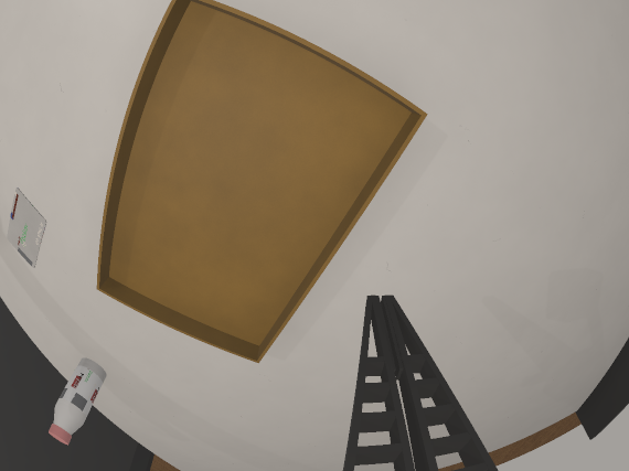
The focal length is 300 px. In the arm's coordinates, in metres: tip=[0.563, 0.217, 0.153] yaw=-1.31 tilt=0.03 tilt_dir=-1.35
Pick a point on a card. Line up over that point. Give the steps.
Card: at (25, 227)
Going straight down, the gripper lands at: (347, 195)
Error right in the image ≈ -0.325 m
Error up in the image ≈ -0.029 m
Image right, in the arm's axes = (cos(yaw), sin(yaw)) = (cos(-1.31), sin(-1.31)) = (0.258, -0.966)
Image up, in the arm's axes = (-sin(yaw), cos(yaw)) = (0.966, 0.258)
Move = error right × image right + error up × image up = -0.325 × (0.258, -0.966) + (-0.029) × (0.966, 0.258) = (-0.112, 0.306) m
Goal = tip + move = (0.563, 0.217) + (-0.112, 0.306) = (0.451, 0.523) m
Distance to move = √((-0.112)² + 0.306²) = 0.326 m
Lined up already (within 0.02 m)? 0.326 ≥ 0.02, so no
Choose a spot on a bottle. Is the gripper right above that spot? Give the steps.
Bottle: at (76, 399)
Going straight down, the gripper lands at: (347, 195)
Error right in the image ≈ -0.319 m
Error up in the image ≈ -0.237 m
Image right, in the arm's axes = (cos(yaw), sin(yaw)) = (cos(-1.31), sin(-1.31)) = (0.258, -0.966)
Image up, in the arm's axes = (-sin(yaw), cos(yaw)) = (0.966, 0.258)
Move = error right × image right + error up × image up = -0.319 × (0.258, -0.966) + (-0.237) × (0.966, 0.258) = (-0.311, 0.247) m
Goal = tip + move = (0.563, 0.217) + (-0.311, 0.247) = (0.252, 0.464) m
Distance to move = √((-0.311)² + 0.247²) = 0.397 m
Lined up (within 0.02 m)? 0.397 ≥ 0.02, so no
